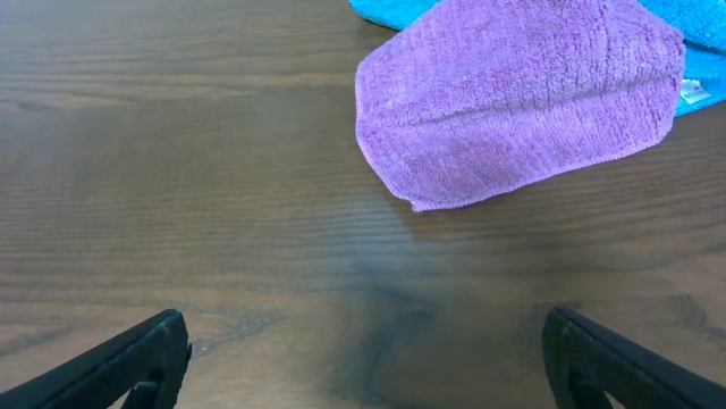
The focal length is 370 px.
Give me the range from the camera to the small white tag. Answer in a sentence.
The small white tag appears at a camera distance of 9.8 inches.
Give me the range from the camera to the cloth @ [517, 91]. Answer in a sentence.
The cloth @ [517, 91] appears at a camera distance of 8.4 inches.
teleop check: sideways distance from claw to the cloth @ [517, 91]? Answer in a sentence.
Laterally, the cloth @ [517, 91] lies away from the gripper tips by 3.6 inches to the right.
On the wrist camera, does the arm need to shift up or down to be pointed dead at the small white tag? Answer in a sentence.
In the camera picture, the jaws need to travel toward the small white tag by going up.
